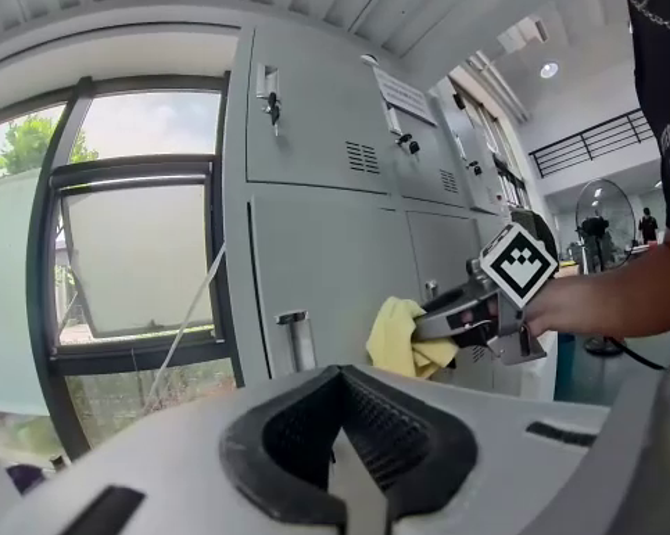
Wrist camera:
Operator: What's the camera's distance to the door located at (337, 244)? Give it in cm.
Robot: 30.4 cm
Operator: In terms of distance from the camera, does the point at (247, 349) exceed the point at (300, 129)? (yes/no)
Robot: No
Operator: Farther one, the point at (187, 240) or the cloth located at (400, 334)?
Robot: The point at (187, 240)
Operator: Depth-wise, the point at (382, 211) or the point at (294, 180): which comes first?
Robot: The point at (294, 180)
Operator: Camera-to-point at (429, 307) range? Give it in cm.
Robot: 29.5 cm
